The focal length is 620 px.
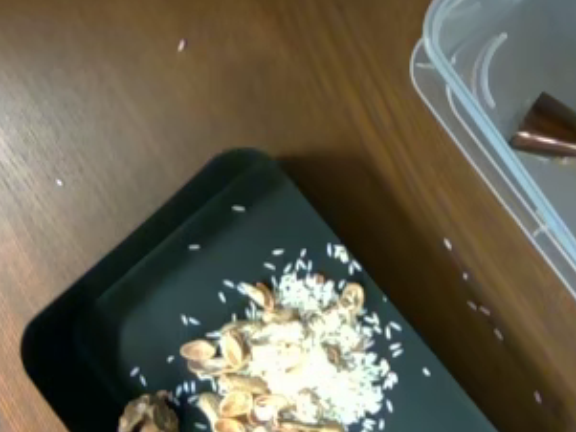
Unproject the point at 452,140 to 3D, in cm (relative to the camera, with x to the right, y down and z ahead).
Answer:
(8.8, -4.0, 32.7)

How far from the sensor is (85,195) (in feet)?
1.228

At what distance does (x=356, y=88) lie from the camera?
0.335 metres

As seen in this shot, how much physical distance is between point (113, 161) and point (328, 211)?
131mm

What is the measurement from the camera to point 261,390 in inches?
13.94

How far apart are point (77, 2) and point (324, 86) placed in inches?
6.18

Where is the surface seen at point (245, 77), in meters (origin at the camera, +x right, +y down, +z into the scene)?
(-0.024, -0.078, 0.346)

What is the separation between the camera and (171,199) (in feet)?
1.089

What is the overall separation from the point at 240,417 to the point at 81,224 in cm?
14.6

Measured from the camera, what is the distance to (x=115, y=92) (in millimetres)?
363

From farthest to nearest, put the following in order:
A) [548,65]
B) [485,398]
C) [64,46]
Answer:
[64,46]
[485,398]
[548,65]

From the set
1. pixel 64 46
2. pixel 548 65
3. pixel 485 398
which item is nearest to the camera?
pixel 548 65

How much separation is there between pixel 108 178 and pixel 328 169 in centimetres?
13.2

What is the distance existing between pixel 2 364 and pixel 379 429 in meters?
0.235

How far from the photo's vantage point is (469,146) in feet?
1.067

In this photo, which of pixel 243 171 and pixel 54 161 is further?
pixel 54 161

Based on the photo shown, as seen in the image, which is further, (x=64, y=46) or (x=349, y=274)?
(x=64, y=46)

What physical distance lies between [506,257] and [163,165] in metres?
0.197

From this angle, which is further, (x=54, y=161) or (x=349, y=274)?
(x=54, y=161)

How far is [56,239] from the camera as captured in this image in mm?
381

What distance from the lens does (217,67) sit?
0.349 meters

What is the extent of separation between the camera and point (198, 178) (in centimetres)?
32.9

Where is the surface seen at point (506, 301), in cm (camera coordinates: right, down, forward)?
(11.6, 4.5, 33.2)
